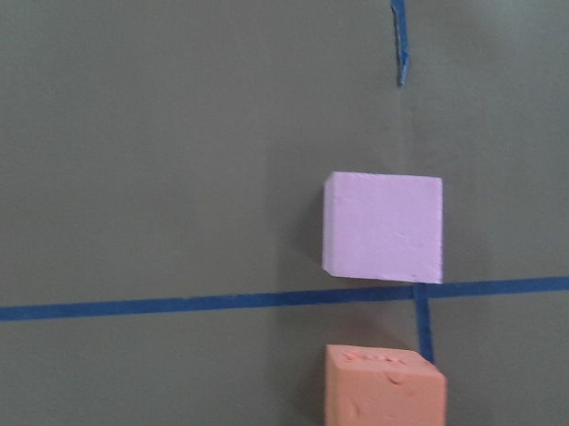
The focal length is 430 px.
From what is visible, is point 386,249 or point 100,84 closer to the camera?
point 386,249

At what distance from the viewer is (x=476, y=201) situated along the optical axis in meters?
0.306

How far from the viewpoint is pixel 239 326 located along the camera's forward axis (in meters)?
0.300

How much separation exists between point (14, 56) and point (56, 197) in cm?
10.7

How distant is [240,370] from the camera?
299 mm

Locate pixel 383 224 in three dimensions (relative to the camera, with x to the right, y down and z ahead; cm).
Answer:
(5.6, 0.7, 24.5)

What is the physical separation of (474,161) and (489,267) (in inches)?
2.97

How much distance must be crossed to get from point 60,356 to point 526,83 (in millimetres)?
383

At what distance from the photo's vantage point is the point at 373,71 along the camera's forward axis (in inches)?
12.18

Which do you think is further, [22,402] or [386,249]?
[22,402]

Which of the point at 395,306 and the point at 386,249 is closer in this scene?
the point at 386,249

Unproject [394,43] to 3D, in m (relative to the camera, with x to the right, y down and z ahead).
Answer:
(0.079, -0.122, 0.310)

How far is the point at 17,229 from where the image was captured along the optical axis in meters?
0.302

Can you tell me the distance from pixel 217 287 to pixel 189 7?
20.2 centimetres

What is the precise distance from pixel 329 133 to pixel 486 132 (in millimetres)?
112

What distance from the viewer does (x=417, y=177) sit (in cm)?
24.7

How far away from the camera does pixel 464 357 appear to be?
0.985 ft

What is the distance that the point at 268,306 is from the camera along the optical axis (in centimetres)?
30.1

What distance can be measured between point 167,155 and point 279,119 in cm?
8.4

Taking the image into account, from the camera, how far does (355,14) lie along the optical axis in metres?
0.311

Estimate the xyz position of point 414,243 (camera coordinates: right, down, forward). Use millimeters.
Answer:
(74, 17, 245)
